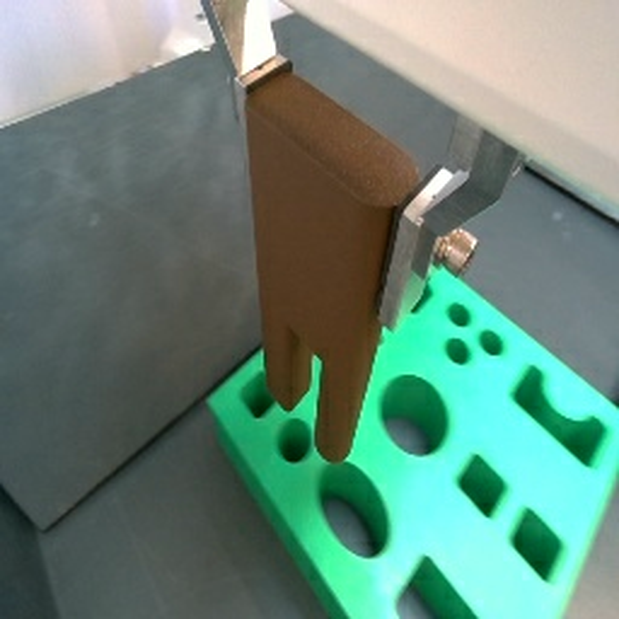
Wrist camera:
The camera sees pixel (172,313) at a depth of 0.32 m.
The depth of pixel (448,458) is 0.27 m.
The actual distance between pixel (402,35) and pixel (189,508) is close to 0.29 m.
